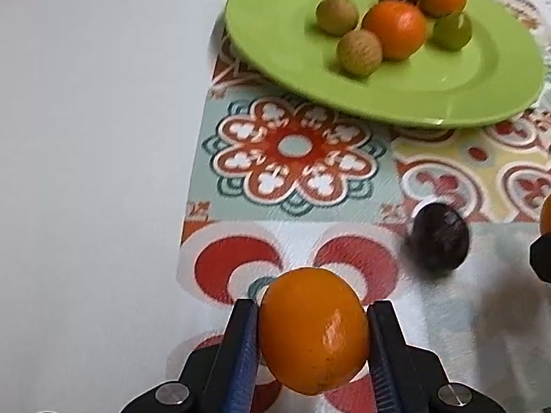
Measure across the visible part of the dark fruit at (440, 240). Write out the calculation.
Real span ≈ 2.7 cm
Endpoints: (411, 223), (467, 256)
Span in pixels = √((467 - 411)² + (256 - 223)²) = 65 px
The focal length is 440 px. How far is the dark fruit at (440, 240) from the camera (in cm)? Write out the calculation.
Distance from the camera = focal length × real span / span in pixels = 440 × 2.7 / 65 = 18.3 cm
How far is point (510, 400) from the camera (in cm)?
14.8
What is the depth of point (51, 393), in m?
0.134
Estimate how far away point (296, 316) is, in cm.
10.6
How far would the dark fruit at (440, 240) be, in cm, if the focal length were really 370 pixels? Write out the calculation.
Distance from the camera = focal length × real span / span in pixels = 370 × 2.7 / 65 = 15.4 cm
